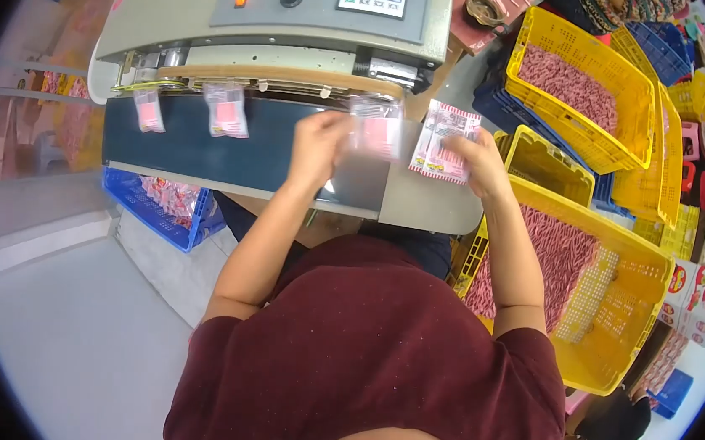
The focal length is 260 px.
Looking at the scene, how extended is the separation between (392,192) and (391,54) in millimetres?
193

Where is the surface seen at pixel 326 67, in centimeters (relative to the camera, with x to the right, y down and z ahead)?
(-3.0, -16.6, 24.6)

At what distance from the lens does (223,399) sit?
0.492 ft

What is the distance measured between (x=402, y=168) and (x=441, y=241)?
234 mm

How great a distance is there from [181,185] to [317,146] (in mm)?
900

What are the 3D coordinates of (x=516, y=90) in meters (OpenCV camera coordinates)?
(0.511, -0.399, 0.610)

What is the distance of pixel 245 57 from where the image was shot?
0.800ft

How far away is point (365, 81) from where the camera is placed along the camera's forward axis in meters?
0.25

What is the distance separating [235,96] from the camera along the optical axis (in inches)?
12.04

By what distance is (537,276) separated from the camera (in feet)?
0.97

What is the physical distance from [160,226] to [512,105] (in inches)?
54.17

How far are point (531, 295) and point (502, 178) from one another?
0.580 ft

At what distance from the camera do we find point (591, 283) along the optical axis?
1.857ft

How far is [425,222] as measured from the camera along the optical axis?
383 mm

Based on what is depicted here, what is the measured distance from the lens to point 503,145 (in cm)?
60.4

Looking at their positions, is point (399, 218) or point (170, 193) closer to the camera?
point (399, 218)

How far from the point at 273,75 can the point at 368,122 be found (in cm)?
13.5

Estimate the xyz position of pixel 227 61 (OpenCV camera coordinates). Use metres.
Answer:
(-0.157, -0.190, 0.245)

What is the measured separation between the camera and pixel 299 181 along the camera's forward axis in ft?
0.96

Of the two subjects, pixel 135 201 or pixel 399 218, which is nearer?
pixel 399 218
